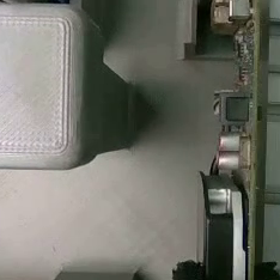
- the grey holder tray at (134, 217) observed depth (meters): 0.223
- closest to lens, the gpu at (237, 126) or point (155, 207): gpu at (237, 126)
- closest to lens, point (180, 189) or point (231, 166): point (231, 166)
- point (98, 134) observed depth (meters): 0.096
